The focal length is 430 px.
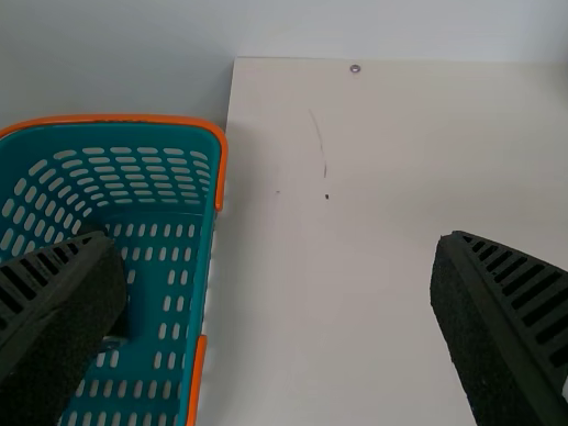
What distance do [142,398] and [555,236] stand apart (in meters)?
0.532

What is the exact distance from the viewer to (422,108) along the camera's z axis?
55.4cm

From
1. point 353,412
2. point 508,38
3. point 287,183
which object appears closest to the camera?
point 353,412

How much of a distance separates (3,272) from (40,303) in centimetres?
1.5

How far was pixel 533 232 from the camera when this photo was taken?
471 mm

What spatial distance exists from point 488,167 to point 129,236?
50.7cm

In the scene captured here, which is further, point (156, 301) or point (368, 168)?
point (156, 301)

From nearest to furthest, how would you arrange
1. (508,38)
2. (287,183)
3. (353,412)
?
(353,412) → (287,183) → (508,38)

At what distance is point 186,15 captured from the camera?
545 millimetres

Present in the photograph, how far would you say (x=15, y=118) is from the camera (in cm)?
63.8

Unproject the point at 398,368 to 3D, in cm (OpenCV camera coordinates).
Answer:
(11.2, 15.2, 41.4)

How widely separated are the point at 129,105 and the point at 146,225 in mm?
204

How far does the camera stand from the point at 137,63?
621mm

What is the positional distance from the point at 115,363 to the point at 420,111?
0.515 meters

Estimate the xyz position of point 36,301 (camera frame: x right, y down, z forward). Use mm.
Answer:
(-50, 18, 89)

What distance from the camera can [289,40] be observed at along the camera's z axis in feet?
1.876

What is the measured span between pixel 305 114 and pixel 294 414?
1.155 feet

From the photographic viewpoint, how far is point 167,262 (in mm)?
627

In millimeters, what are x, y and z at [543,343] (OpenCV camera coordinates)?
(46, 23, 73)

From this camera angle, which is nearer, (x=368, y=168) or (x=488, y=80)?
(x=368, y=168)

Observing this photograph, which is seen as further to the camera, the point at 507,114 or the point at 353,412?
the point at 507,114

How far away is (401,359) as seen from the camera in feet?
1.369

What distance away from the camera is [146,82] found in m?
0.657
